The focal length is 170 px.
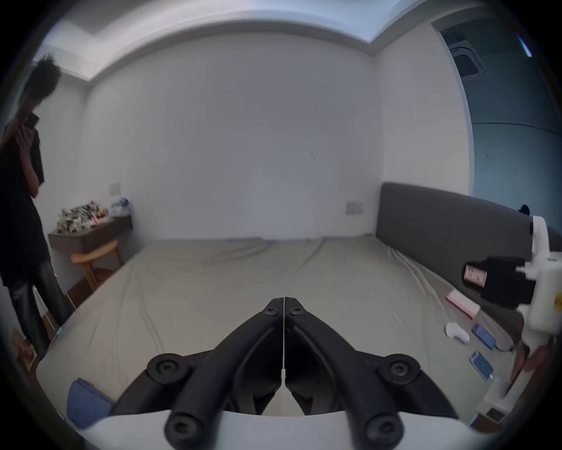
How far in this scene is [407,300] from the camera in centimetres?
58.9

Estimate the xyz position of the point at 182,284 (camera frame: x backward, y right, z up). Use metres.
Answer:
(-0.708, -0.497, -0.296)

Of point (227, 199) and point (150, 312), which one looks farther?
point (227, 199)

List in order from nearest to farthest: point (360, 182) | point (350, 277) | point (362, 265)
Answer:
point (350, 277)
point (362, 265)
point (360, 182)

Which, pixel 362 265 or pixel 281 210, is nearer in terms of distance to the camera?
pixel 362 265

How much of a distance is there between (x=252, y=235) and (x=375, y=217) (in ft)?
3.73

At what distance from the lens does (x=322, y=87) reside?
3.382 feet

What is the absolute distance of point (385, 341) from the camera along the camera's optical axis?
413mm

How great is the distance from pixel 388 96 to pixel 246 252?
5.873 feet

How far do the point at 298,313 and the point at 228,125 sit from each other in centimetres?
131.9

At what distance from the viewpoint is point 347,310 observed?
590 millimetres

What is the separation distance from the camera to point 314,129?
3.736 feet

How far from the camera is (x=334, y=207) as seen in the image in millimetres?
1340

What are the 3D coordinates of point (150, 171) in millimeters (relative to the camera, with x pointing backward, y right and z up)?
(-1056, -1090, 447)

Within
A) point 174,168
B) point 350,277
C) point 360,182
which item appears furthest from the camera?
point 360,182

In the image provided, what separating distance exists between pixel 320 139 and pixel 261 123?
47.0cm

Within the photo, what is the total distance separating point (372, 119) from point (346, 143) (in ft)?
1.28

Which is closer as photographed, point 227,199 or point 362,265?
point 362,265

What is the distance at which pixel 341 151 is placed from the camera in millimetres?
1212

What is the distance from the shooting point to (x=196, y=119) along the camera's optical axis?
1004mm

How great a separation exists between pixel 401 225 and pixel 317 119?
1043 mm

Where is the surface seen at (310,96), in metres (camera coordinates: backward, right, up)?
(-1.052, 0.231, 1.021)

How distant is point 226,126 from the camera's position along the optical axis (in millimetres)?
1056
